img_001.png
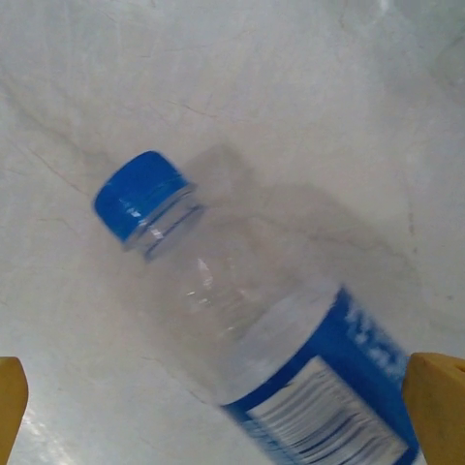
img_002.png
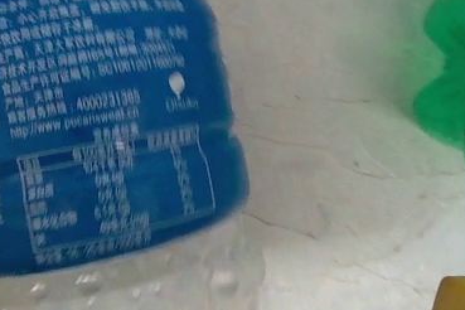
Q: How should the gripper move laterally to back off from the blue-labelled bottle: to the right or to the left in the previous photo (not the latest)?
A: Left
